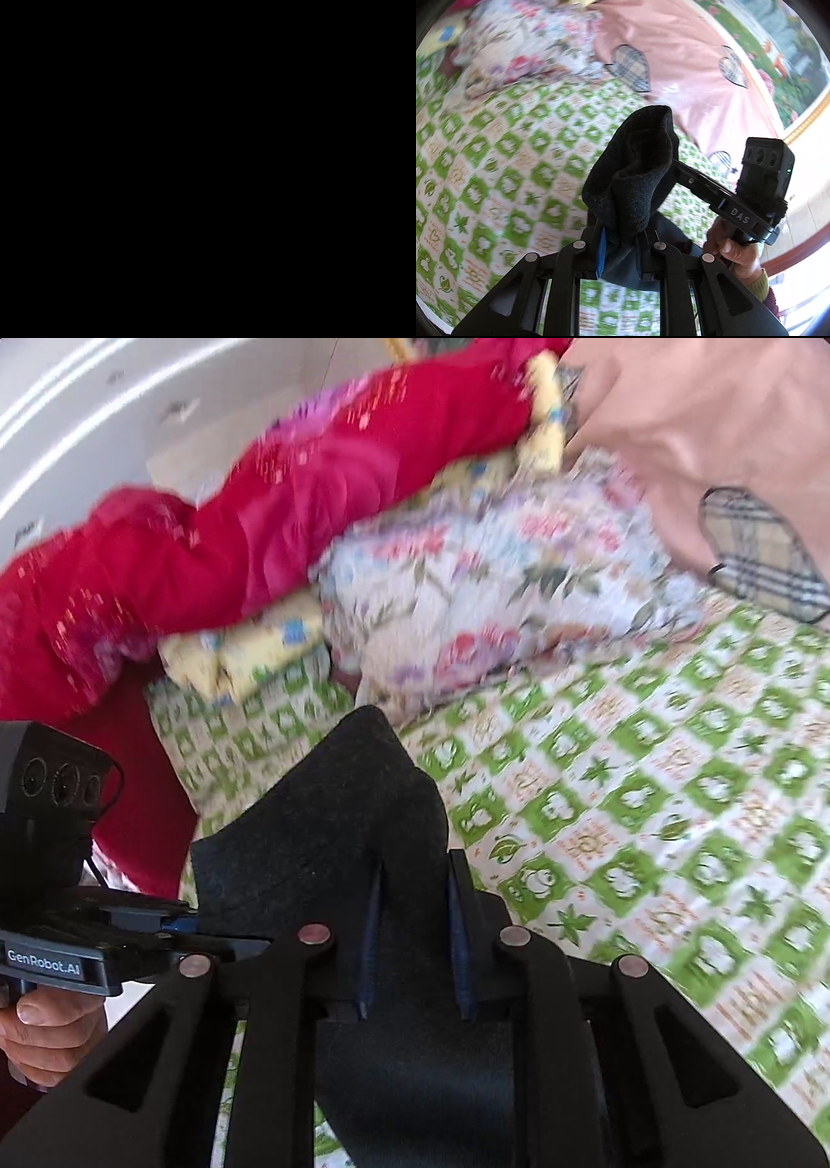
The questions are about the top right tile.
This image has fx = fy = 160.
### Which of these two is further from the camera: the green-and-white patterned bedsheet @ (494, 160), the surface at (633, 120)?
the green-and-white patterned bedsheet @ (494, 160)

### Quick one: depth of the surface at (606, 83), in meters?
approximately 0.42 m

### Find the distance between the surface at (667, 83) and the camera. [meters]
approximately 0.44 m

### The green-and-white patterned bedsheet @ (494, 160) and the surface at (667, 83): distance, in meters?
approximately 0.51 m

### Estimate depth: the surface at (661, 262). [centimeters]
approximately 7 cm

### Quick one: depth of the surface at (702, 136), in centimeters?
approximately 55 cm

